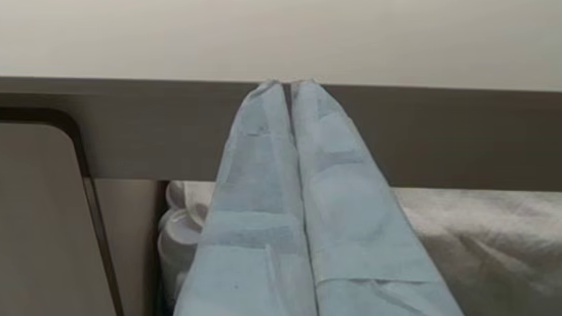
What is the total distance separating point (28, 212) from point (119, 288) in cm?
13.9

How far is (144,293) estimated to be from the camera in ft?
2.41

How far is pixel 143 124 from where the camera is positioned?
457 mm

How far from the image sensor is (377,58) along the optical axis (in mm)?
449

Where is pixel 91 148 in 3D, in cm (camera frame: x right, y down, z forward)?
(-13.8, -0.7, 47.6)

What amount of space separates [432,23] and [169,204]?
422 mm

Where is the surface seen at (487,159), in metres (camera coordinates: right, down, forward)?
(0.143, 0.001, 0.478)

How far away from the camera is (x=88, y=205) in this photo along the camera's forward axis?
50.3 centimetres

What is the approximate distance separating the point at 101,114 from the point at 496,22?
286 mm

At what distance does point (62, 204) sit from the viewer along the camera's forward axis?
0.50 m

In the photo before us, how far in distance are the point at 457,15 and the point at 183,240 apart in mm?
387

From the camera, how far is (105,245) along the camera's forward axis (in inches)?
21.84

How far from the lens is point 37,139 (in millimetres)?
452

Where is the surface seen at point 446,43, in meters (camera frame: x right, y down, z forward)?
(0.112, -0.078, 0.463)

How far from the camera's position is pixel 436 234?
2.486ft

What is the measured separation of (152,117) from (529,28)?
0.27 metres

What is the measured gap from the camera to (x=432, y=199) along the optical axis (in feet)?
2.55

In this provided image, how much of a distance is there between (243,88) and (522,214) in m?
0.47
